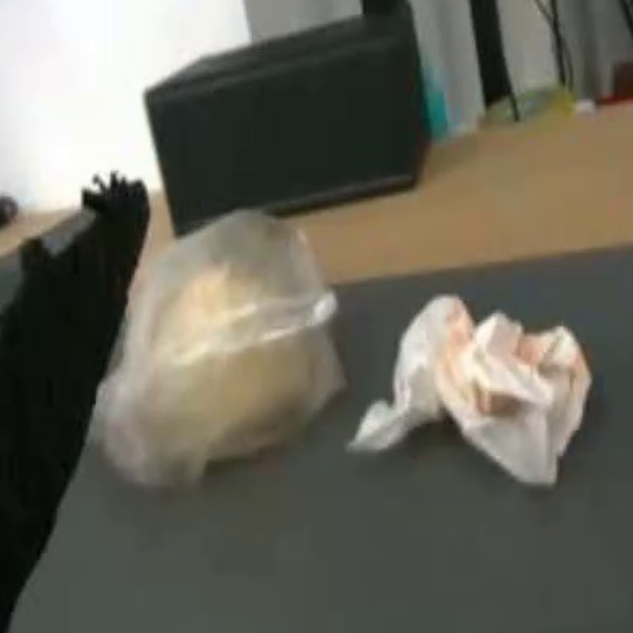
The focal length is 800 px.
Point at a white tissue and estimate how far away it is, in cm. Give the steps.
Position in the image: (513, 390)
Edges: (394, 371), (580, 422)
Size in pixels = sqrt((580 - 394)^2 + (422 - 371)^2) = 193 px
Actual size: about 7.5 cm
Depth = focal length * actual size / size in pixels = 800 * 7.5 / 193 = 31.1 cm
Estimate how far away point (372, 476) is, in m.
0.30
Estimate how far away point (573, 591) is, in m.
0.24
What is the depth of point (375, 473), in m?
0.30
